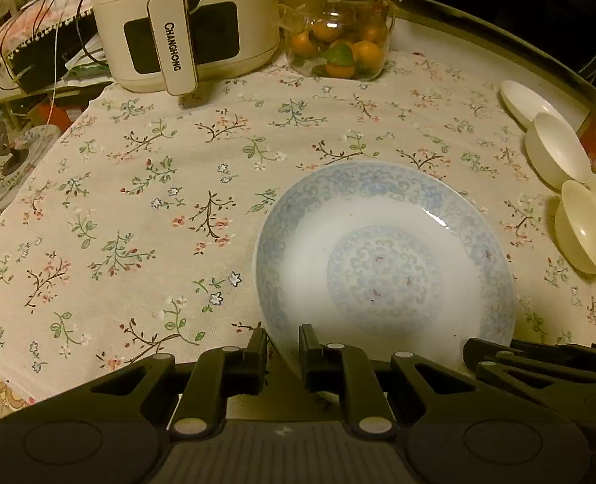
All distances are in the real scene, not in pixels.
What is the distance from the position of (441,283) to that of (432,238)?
0.118 feet

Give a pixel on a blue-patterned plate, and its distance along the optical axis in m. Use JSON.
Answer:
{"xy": [386, 261], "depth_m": 0.209}

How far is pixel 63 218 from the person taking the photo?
232mm

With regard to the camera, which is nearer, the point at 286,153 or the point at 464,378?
the point at 464,378

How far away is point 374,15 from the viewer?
0.32 m

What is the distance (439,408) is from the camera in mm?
60

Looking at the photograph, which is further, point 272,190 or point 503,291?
point 272,190

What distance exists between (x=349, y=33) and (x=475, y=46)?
0.893 feet

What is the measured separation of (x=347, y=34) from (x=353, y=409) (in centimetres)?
40.9

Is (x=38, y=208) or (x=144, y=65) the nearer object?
(x=38, y=208)

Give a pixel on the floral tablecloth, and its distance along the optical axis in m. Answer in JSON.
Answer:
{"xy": [137, 211], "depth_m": 0.238}

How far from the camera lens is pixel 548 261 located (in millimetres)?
241

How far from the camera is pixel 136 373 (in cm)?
7.8

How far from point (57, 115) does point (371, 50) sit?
3.015 feet

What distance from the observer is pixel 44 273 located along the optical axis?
0.659 ft

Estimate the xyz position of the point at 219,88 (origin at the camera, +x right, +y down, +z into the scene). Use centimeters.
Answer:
(-9.0, -18.2, 32.9)

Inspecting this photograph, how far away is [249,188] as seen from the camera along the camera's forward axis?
0.838 ft

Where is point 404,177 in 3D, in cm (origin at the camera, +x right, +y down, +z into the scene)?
(8.2, -5.0, 22.8)

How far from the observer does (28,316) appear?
0.587ft
